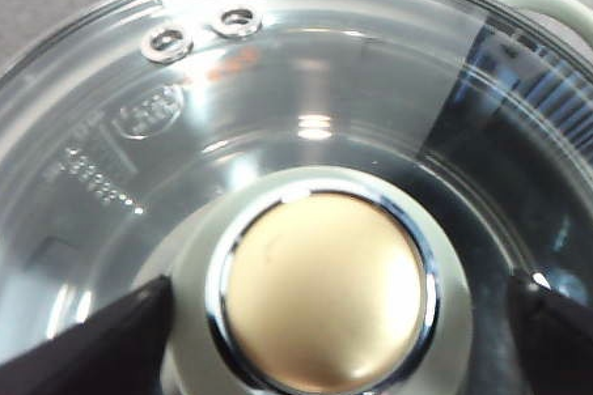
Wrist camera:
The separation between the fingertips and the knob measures 19 millimeters.
